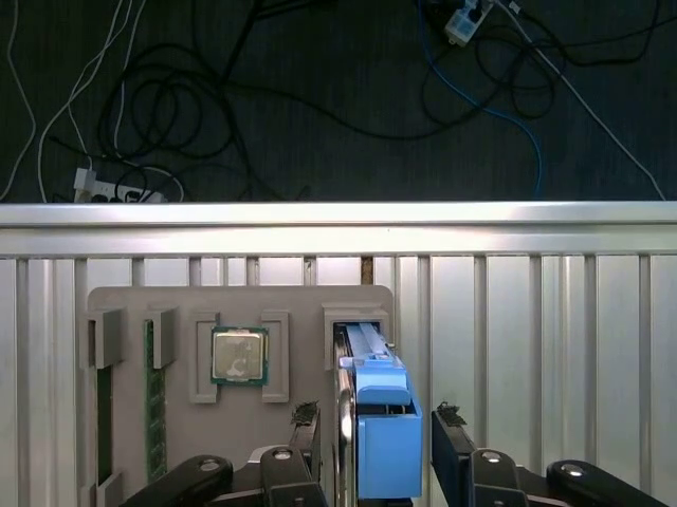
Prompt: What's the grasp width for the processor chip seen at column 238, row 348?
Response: I'd say 0.036 metres.

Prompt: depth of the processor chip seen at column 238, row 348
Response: That's 0.270 metres.

